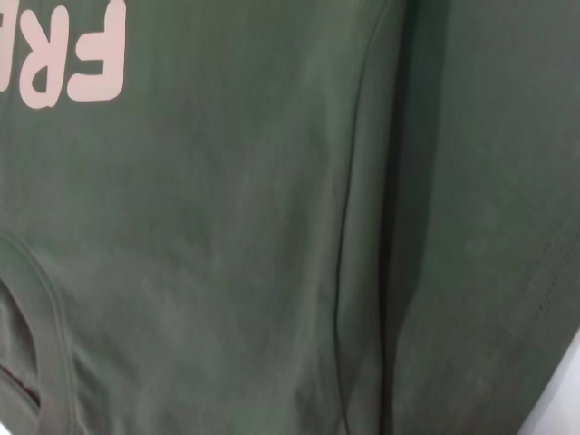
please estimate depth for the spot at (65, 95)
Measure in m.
I'd say 0.277 m.
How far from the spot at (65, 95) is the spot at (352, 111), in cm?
They're about 15.7 cm apart.
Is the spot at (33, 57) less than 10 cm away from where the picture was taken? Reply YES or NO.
NO
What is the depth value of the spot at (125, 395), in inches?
Looks like 10.2 in.
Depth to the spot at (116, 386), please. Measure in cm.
Approximately 26.1 cm.
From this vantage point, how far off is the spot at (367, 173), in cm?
Looks like 19.7 cm.
